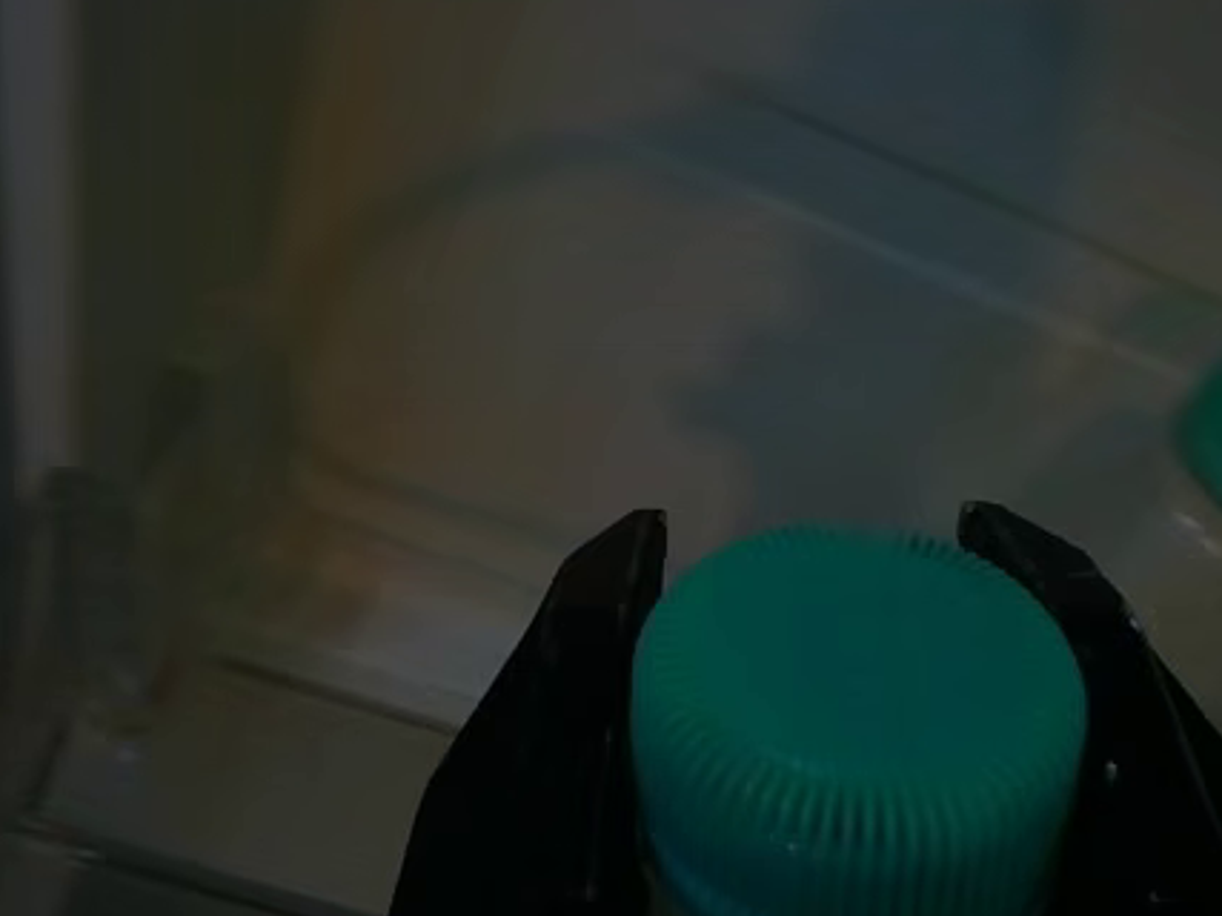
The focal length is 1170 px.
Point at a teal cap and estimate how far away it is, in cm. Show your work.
Pixel: (857, 705)
Endpoints: (632, 725), (1071, 788)
Span in pixels = sqrt((1071 - 632)^2 + (788 - 725)^2) = 443 px
Real span: about 2.6 cm
Depth = focal length * real span / span in pixels = 1170 * 2.6 / 443 = 6.9 cm
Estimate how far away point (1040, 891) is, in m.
0.07
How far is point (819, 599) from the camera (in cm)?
7.5
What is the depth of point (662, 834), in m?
0.07
